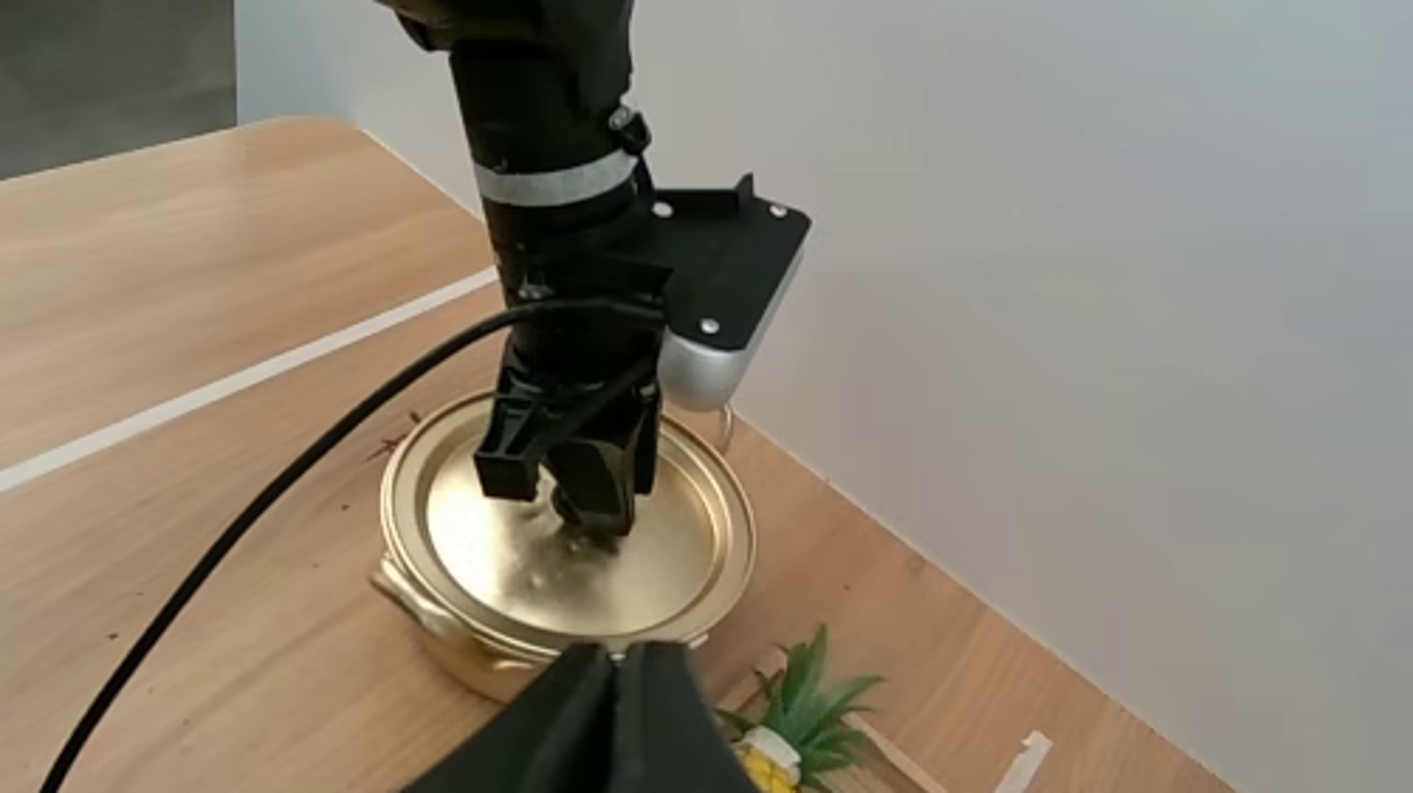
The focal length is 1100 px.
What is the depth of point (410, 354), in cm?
65.6
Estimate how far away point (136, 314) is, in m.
0.611
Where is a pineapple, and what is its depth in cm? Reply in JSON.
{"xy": [793, 743], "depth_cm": 46.9}
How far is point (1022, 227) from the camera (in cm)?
54.1
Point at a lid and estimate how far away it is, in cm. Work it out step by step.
Location: (531, 582)
Edge pixels: (382, 510), (752, 555)
Apparent size = √((752 - 382)² + (555 - 510)²) = 373 px
True size ≈ 16.7 cm
Distance from the camera = focal length · true size / apparent size = 1100 · 16.7 / 373 = 49.2 cm
